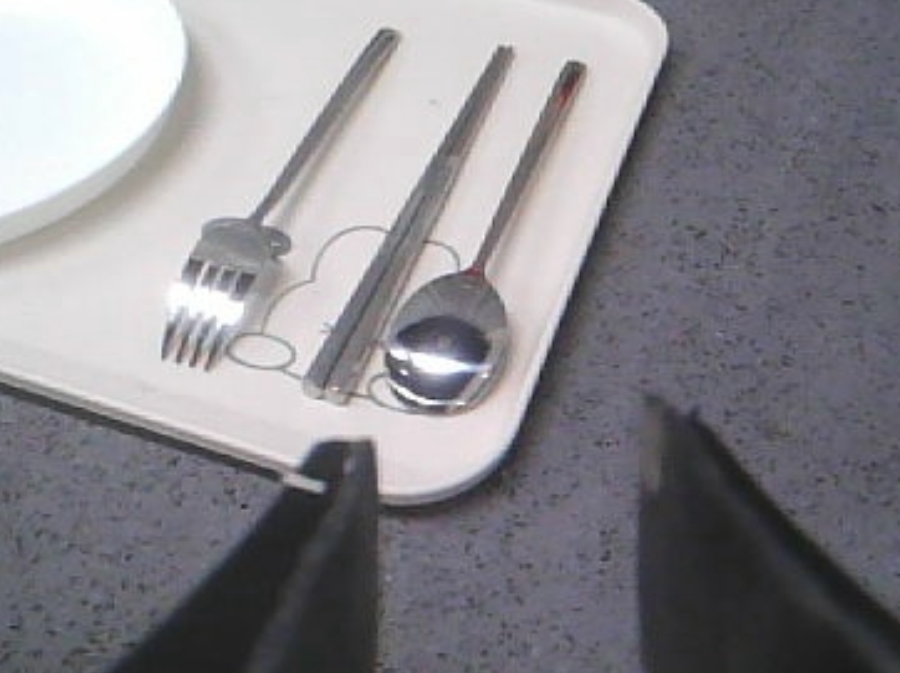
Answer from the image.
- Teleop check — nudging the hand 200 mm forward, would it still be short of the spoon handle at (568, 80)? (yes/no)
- yes
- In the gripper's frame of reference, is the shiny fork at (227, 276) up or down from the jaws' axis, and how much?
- 97 mm down
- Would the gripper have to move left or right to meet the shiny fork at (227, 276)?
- left
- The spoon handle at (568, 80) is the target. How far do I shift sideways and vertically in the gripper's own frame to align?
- 25 mm to the right and 61 mm down
